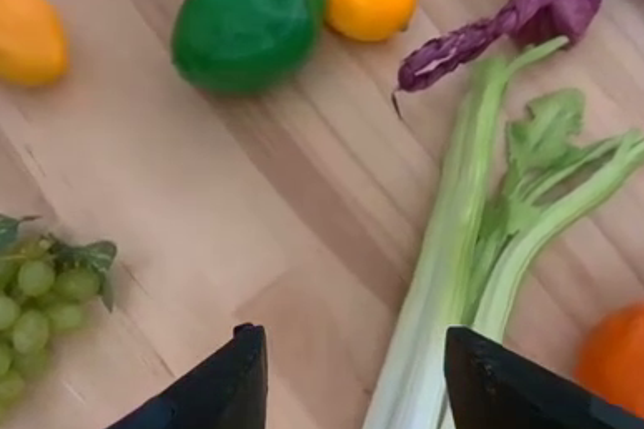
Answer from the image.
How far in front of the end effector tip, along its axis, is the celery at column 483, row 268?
0.175 meters.
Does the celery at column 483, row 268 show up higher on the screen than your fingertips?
Yes.
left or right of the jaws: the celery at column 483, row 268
Right.
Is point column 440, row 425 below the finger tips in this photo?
Yes.
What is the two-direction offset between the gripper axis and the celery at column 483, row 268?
Right by 0.083 meters, down by 0.053 meters.
